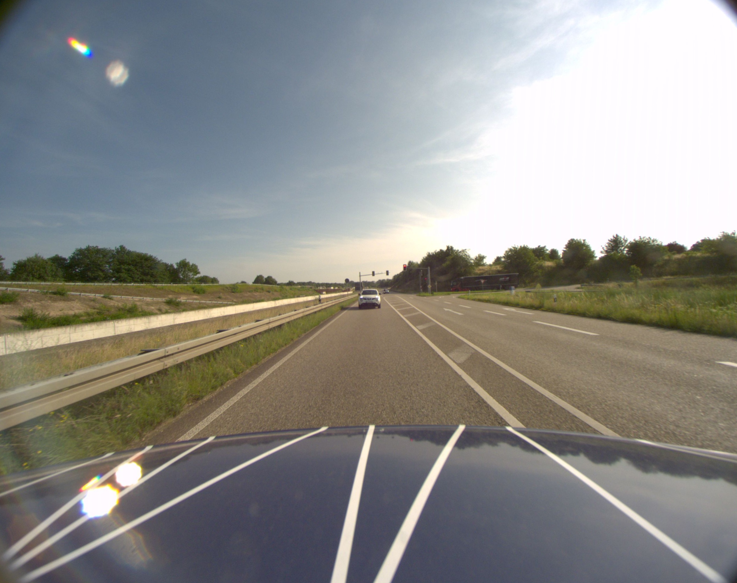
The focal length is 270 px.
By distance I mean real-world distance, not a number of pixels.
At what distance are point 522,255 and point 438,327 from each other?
77.4 m

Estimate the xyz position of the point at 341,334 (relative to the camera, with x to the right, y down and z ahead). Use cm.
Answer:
(-98, 162, 1002)

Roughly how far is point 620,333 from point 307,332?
35.1ft

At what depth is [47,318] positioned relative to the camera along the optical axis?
1386 inches

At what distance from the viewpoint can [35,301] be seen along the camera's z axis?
38518 mm

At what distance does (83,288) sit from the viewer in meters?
54.1

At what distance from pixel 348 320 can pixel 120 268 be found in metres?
99.6

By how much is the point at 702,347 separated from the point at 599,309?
249 inches

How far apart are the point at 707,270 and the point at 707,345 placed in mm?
94330

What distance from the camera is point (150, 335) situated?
2144 cm

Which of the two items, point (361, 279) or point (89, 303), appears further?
point (361, 279)

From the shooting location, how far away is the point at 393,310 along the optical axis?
18657 millimetres

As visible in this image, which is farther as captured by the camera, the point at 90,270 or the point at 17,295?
the point at 90,270

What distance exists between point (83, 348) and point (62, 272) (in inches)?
3269

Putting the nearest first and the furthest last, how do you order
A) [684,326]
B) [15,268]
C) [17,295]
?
1. [684,326]
2. [17,295]
3. [15,268]

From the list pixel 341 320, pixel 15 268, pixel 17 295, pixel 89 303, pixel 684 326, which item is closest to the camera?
pixel 684 326

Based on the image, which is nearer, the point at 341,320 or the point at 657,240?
the point at 341,320

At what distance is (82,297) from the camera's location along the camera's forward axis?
148ft

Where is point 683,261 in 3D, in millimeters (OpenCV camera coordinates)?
(82208, -7715, 68116)

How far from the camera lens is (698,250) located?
67.7 meters

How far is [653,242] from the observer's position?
68.9 metres

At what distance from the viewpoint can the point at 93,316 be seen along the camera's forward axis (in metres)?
41.9

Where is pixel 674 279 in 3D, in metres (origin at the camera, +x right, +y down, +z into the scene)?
(64.91, -2.55, 55.36)
